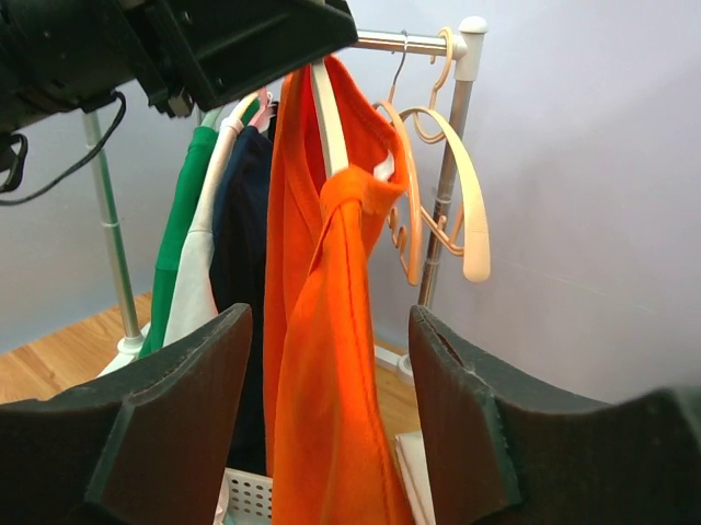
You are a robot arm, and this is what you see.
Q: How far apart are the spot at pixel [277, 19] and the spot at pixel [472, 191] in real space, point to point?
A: about 25.4 cm
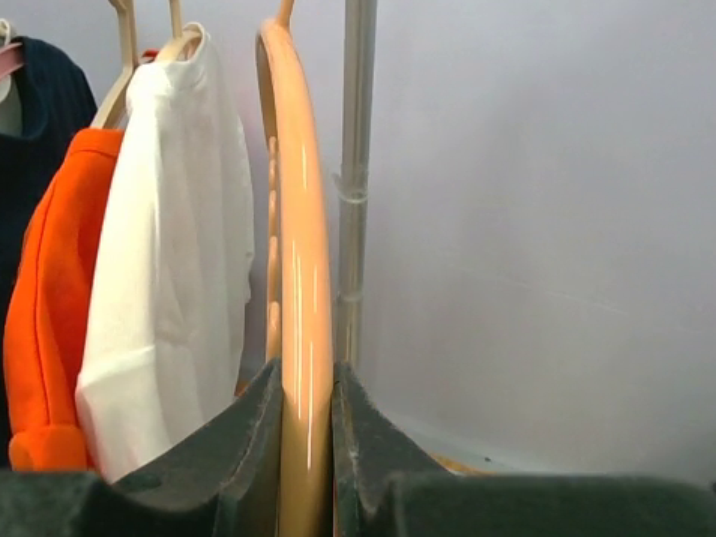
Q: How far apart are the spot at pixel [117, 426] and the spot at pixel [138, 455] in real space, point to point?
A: about 1.6 cm
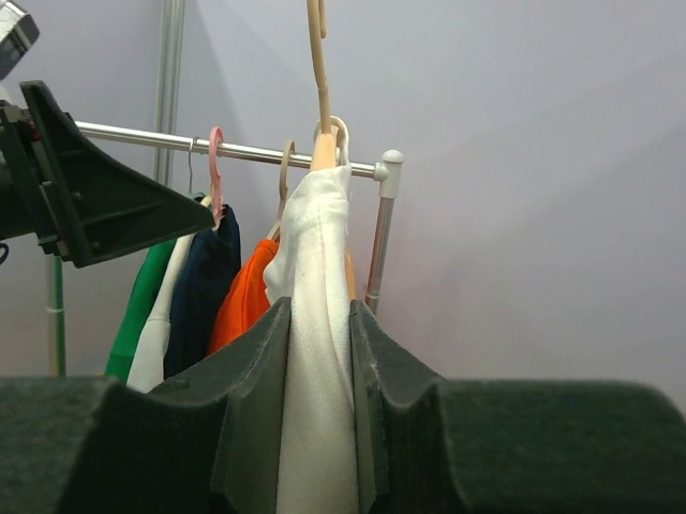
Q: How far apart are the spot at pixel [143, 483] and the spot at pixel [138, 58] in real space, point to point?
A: about 107.0 cm
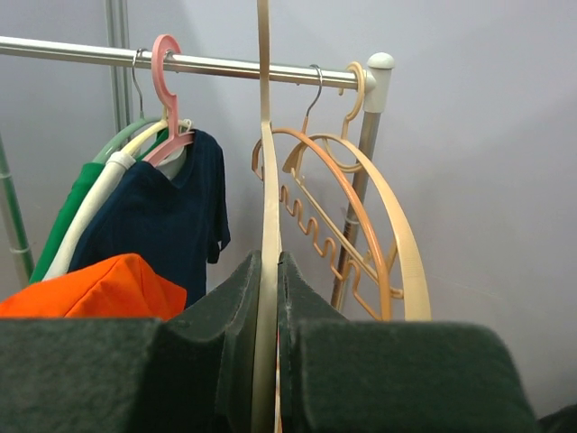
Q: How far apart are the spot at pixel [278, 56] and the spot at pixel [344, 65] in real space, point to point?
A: about 13.1 cm
